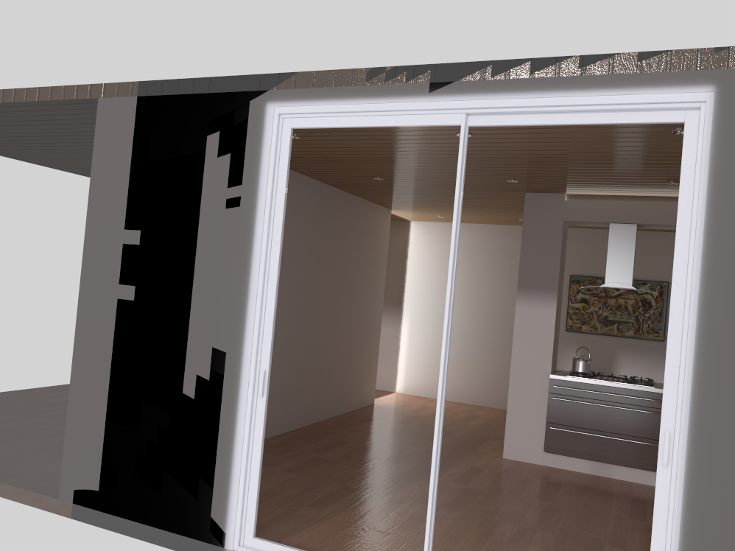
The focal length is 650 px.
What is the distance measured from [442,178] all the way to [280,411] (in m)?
2.87

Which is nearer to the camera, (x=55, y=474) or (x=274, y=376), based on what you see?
(x=55, y=474)

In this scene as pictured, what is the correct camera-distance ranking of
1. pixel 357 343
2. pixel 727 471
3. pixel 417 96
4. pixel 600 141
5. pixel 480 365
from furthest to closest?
pixel 480 365 → pixel 357 343 → pixel 600 141 → pixel 417 96 → pixel 727 471

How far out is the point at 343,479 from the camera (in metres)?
5.37

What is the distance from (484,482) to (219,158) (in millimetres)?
3584

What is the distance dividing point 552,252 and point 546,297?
46cm

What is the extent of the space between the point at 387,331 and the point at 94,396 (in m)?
6.42

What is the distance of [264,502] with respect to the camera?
15.3ft

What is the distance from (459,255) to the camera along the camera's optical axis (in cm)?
993

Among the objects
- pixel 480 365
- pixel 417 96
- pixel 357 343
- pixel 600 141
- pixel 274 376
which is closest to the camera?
pixel 417 96

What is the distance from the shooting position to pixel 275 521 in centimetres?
430

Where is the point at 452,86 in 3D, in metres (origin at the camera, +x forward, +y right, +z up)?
(3.41, 0.44, 0.99)

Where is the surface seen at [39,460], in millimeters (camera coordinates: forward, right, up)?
(5165, -2594, -1459)

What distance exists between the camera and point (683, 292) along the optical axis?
9.76 ft

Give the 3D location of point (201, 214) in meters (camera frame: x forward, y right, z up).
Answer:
(4.01, -1.02, 0.37)

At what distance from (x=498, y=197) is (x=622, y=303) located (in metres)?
3.01

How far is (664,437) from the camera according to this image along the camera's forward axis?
2.97 meters

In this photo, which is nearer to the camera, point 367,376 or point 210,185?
point 210,185

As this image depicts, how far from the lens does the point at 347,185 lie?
23.9 ft

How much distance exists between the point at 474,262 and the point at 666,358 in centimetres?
687

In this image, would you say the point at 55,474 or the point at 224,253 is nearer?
the point at 224,253

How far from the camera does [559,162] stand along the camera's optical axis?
5.11 metres

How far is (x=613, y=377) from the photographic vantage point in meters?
6.39
